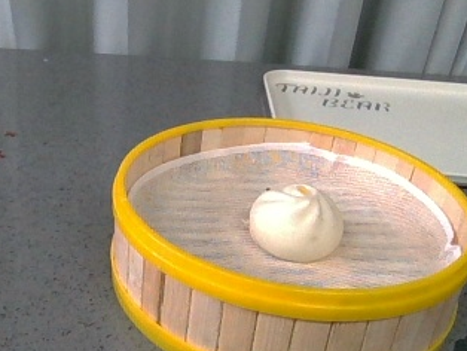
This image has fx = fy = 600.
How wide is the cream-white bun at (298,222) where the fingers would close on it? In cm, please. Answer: approx. 5.6 cm
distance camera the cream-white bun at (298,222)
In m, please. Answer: approx. 0.346 m
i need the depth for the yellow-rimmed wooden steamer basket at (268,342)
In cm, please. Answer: approx. 28.5 cm
